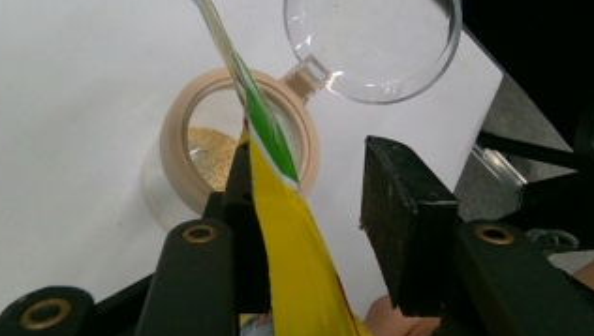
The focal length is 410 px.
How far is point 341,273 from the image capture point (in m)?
0.309

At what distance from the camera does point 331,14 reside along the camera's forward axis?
0.190 metres

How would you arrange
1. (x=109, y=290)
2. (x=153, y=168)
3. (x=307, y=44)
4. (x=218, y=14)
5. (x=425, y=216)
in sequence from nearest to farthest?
(x=425, y=216) → (x=307, y=44) → (x=109, y=290) → (x=153, y=168) → (x=218, y=14)

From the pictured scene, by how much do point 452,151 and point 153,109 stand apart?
0.900 ft

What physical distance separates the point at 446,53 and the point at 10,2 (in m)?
0.261

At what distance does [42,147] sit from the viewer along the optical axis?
9.31 inches

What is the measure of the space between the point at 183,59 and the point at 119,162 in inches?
3.54

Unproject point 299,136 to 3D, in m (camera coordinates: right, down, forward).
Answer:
(0.001, -0.017, 0.216)

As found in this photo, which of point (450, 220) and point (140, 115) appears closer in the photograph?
point (450, 220)

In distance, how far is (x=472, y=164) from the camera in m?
1.389

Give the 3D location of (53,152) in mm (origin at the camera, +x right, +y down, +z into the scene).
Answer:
(-147, -9, 239)

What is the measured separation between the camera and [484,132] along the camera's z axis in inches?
55.50

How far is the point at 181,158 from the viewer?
0.595 ft

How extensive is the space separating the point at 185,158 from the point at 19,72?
5.65 inches

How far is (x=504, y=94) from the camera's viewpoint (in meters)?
1.519

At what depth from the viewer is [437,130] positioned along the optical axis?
0.392m

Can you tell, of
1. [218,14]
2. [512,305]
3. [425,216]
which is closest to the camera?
[512,305]

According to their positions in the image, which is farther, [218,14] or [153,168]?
[218,14]

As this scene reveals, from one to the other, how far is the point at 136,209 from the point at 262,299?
196mm

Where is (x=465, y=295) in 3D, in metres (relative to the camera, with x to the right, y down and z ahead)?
(0.031, 0.024, 0.077)

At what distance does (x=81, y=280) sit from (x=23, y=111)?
10.7cm

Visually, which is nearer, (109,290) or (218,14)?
(109,290)

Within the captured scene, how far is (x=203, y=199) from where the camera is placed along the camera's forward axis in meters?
0.180
